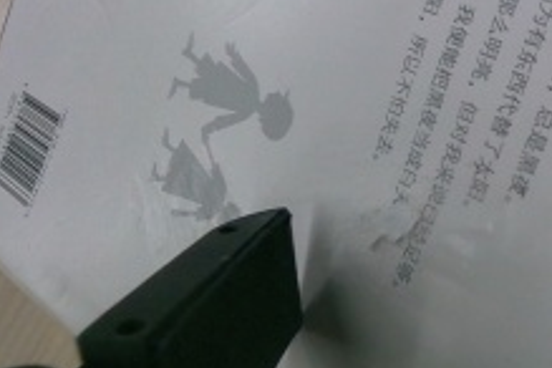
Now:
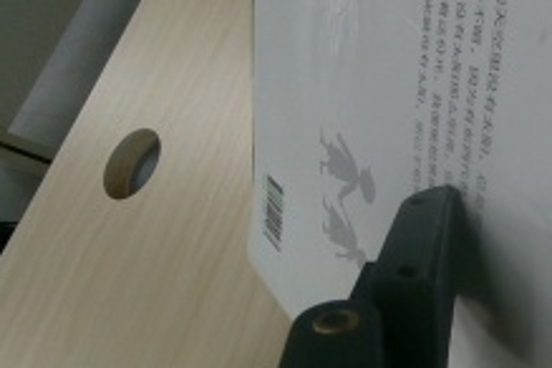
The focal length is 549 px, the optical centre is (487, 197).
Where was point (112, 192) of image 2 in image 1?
out of view
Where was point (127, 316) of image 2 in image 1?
out of view
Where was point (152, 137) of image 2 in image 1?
out of view
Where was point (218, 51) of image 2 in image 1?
out of view
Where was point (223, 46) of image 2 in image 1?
out of view
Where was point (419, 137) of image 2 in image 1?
moved
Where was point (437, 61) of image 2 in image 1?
moved
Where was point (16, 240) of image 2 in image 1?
out of view
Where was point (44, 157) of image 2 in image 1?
out of view
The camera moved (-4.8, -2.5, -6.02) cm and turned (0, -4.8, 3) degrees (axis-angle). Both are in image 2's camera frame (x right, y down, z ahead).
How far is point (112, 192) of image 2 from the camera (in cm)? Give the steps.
Match in image 1: out of view, so can't triangulate
Estimated depth ~ 35.5 cm
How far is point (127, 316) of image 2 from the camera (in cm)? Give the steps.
Match in image 1: out of view, so can't triangulate
Estimated depth ~ 30.5 cm
